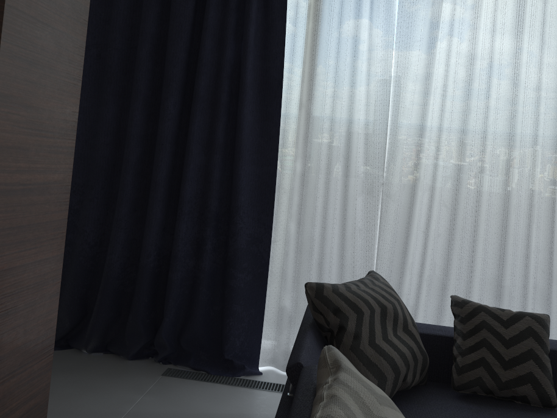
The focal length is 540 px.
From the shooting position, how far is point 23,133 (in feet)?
5.31

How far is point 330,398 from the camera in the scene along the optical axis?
1.18 metres

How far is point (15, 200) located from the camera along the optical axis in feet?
5.35

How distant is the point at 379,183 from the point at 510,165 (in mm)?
704

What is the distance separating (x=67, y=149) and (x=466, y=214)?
211 cm

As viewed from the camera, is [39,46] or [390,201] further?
[390,201]

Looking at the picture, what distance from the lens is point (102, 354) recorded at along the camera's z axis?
3198 mm

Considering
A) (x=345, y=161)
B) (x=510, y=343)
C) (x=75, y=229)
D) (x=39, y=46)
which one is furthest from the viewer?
(x=75, y=229)

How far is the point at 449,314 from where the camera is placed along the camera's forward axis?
3029 mm

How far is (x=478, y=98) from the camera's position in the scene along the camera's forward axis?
9.64 ft

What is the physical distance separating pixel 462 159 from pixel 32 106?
217 cm

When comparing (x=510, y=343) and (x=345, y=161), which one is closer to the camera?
(x=510, y=343)

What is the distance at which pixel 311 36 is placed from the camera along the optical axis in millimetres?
2987

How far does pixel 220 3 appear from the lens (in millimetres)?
3012

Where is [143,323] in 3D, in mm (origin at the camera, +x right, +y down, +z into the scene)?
(-766, 647, 3156)

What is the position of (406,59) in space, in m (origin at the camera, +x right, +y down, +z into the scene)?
(0.72, -0.84, 2.95)

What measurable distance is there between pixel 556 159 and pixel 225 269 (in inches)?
75.0

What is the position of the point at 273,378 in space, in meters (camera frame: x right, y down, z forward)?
(-0.03, 0.93, 3.08)

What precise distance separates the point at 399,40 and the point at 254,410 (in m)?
2.08

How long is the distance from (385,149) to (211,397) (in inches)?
62.1

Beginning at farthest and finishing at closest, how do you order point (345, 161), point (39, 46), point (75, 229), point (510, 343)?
1. point (75, 229)
2. point (345, 161)
3. point (510, 343)
4. point (39, 46)

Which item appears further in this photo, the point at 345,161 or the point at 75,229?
the point at 75,229

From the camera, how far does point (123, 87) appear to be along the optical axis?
3139 millimetres
